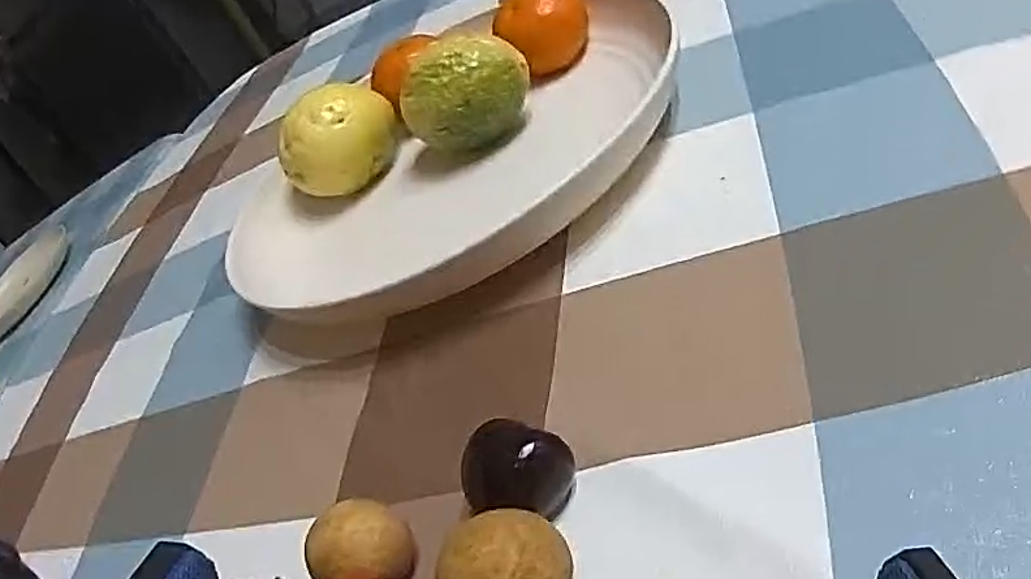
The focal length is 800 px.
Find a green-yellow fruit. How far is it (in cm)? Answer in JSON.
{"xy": [336, 138], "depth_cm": 31.0}
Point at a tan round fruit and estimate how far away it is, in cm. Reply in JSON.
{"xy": [503, 573], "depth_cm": 14.8}
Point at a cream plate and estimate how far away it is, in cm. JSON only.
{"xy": [438, 220], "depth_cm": 29.1}
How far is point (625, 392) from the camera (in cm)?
19.6
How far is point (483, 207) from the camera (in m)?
0.282
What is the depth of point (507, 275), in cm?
25.3
